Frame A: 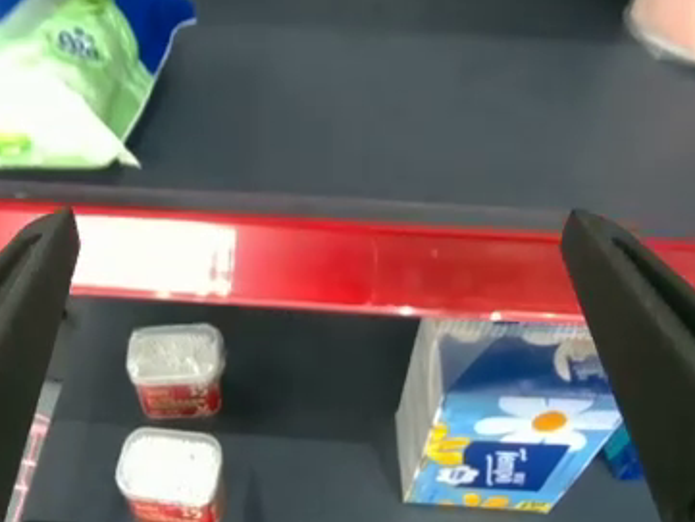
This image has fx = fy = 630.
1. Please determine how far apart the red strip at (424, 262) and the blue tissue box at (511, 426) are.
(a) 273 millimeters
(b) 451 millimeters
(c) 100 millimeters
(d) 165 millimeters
(a) 273 millimeters
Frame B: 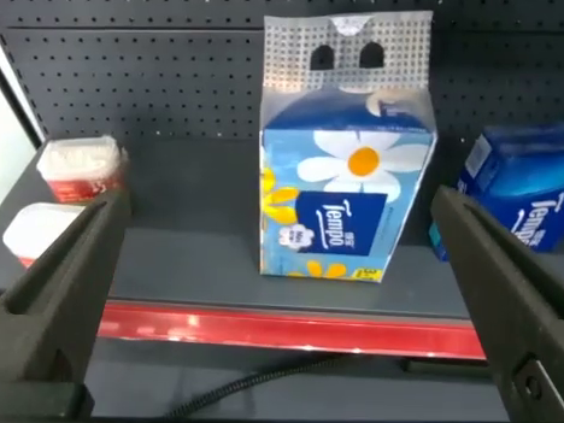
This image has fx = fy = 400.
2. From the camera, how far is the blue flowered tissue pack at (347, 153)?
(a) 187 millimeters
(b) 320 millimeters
(b) 320 millimeters
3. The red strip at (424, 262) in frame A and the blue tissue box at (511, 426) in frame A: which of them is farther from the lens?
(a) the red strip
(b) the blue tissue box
(b) the blue tissue box
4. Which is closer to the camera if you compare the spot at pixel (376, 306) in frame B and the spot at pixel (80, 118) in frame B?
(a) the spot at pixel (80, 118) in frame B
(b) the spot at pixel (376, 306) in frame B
(b) the spot at pixel (376, 306) in frame B
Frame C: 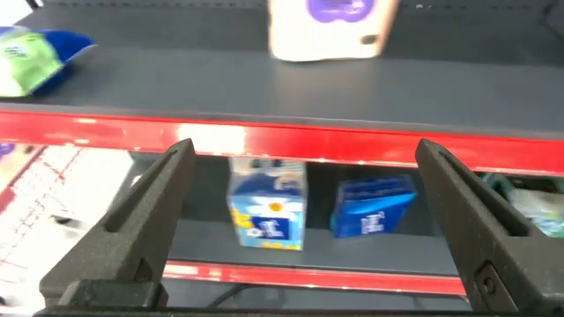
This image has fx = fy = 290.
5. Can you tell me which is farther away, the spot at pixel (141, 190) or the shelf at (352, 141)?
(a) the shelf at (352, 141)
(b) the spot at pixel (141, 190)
(a) the shelf at (352, 141)
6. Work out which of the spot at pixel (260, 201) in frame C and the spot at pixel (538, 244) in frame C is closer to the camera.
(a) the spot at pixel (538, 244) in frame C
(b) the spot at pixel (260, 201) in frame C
(a) the spot at pixel (538, 244) in frame C
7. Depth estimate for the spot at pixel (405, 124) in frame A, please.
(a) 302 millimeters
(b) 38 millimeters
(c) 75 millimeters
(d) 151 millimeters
(a) 302 millimeters
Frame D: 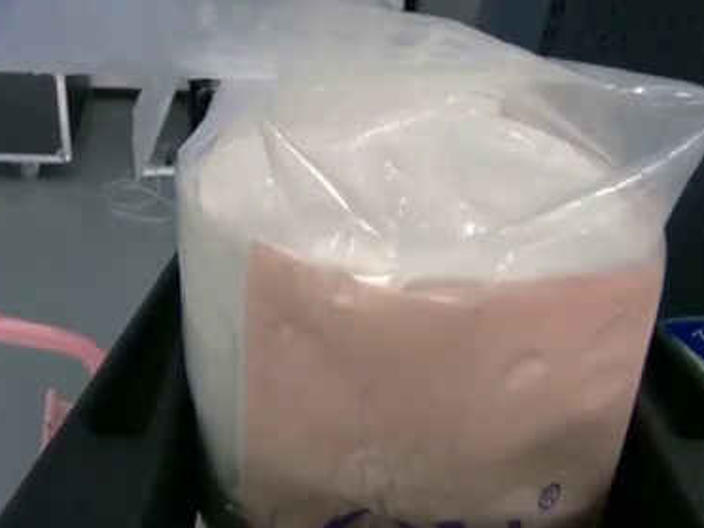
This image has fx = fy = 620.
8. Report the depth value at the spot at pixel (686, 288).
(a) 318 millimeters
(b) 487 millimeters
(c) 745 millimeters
(c) 745 millimeters
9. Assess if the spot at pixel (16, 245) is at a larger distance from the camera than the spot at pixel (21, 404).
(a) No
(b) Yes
(b) Yes
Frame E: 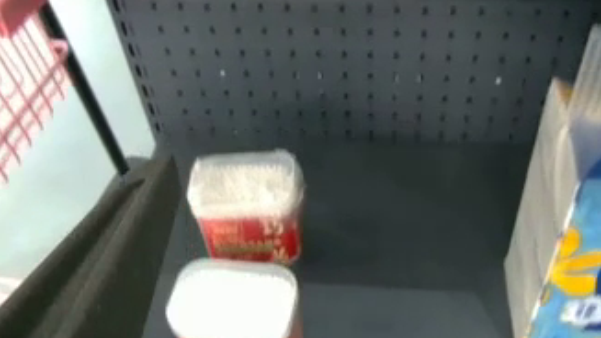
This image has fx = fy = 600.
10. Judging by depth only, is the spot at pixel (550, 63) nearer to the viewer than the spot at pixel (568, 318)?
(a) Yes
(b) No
(b) No
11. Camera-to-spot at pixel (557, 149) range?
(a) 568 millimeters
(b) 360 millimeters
(b) 360 millimeters
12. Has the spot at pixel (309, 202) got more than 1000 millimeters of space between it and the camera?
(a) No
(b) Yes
(a) No
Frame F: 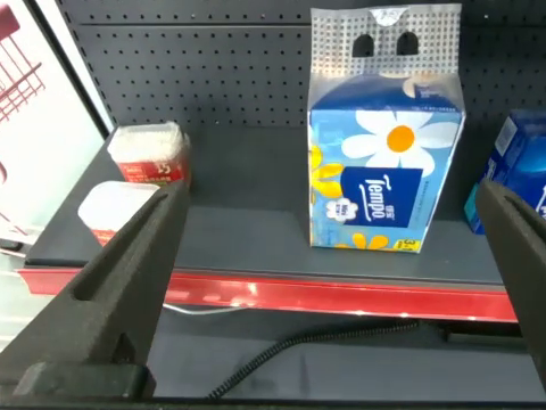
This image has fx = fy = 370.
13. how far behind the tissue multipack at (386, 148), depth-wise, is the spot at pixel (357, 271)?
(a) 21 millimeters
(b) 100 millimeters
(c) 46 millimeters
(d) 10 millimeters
(b) 100 millimeters
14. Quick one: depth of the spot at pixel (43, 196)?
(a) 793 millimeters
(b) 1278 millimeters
(b) 1278 millimeters
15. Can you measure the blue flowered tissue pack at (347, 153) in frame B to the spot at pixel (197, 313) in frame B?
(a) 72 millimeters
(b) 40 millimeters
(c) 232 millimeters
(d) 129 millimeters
(c) 232 millimeters
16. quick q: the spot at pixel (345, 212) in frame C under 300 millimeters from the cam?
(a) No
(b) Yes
(a) No
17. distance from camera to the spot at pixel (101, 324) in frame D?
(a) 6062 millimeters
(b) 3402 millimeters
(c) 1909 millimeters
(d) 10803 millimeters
(c) 1909 millimeters
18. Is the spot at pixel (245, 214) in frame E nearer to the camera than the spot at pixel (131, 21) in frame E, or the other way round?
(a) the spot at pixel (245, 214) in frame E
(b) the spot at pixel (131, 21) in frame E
(a) the spot at pixel (245, 214) in frame E
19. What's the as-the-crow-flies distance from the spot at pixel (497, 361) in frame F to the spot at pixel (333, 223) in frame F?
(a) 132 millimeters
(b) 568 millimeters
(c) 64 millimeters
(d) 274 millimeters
(b) 568 millimeters
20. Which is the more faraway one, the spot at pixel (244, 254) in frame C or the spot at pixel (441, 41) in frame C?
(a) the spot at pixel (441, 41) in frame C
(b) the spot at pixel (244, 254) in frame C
(b) the spot at pixel (244, 254) in frame C
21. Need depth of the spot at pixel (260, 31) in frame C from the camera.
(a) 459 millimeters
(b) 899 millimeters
(a) 459 millimeters
